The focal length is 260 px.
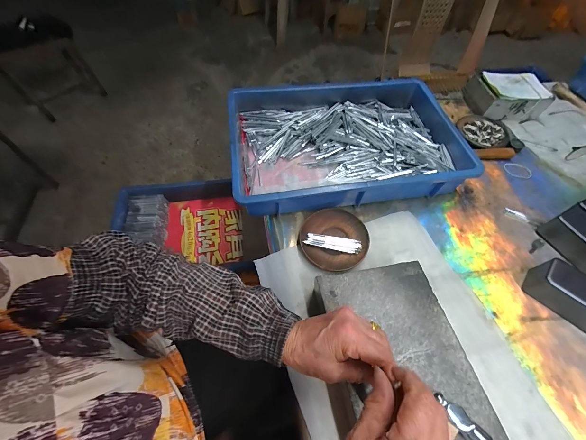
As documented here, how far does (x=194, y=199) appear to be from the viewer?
0.818m

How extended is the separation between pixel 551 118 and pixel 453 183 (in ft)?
1.495

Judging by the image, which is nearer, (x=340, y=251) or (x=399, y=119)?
(x=340, y=251)

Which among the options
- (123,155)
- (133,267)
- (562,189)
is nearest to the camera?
(133,267)

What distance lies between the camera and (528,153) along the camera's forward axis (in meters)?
0.575

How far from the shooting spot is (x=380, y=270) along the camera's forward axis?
370 mm

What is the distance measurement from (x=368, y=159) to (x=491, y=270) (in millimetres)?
285

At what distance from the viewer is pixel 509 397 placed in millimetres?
345

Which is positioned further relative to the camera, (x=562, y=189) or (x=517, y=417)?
(x=562, y=189)

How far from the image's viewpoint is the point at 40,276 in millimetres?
216

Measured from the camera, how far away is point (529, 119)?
63.3 cm

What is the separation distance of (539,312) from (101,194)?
1.564m

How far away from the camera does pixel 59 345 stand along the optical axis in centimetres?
20.6

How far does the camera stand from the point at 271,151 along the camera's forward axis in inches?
21.51

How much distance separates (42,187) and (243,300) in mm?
1482

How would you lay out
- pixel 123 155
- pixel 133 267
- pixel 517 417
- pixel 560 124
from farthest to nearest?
pixel 123 155 > pixel 560 124 > pixel 517 417 > pixel 133 267

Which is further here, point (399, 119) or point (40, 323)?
point (399, 119)

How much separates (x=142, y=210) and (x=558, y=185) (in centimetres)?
99.3

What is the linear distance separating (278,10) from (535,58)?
4.962ft

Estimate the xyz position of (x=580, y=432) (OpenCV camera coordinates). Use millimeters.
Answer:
(356, 263, 326)

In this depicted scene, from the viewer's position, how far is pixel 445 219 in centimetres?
48.7

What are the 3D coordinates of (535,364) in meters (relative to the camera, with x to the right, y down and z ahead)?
(0.338, 0.202, 0.368)

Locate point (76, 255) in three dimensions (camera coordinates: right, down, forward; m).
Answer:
(-0.215, 0.036, 0.262)
